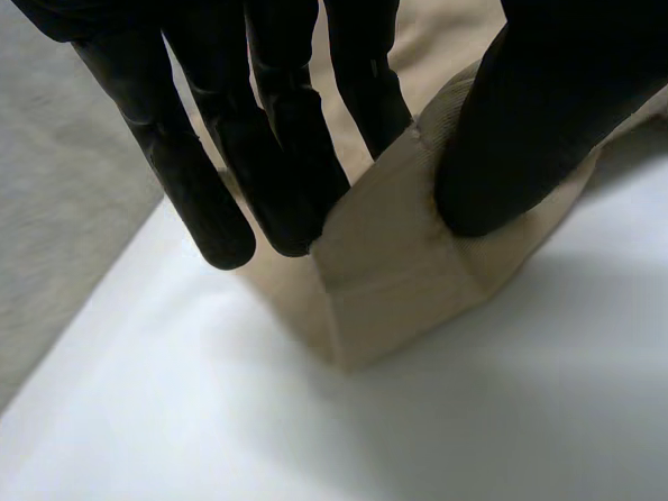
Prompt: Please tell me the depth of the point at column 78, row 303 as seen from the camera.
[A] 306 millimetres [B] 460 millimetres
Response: [B] 460 millimetres

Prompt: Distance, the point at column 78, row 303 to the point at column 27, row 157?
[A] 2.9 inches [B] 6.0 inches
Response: [B] 6.0 inches

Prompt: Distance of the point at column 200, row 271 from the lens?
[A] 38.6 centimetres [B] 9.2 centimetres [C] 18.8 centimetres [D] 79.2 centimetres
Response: [A] 38.6 centimetres

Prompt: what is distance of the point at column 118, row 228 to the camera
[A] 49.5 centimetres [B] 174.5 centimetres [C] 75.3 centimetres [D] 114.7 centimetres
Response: [A] 49.5 centimetres

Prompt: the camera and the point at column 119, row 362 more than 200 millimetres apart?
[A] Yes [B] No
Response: [A] Yes

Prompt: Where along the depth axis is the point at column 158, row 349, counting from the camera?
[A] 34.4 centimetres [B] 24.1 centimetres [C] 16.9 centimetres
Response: [A] 34.4 centimetres

